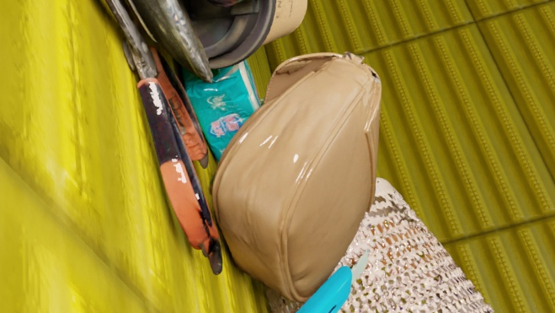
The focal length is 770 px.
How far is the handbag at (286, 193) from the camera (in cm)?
57.7
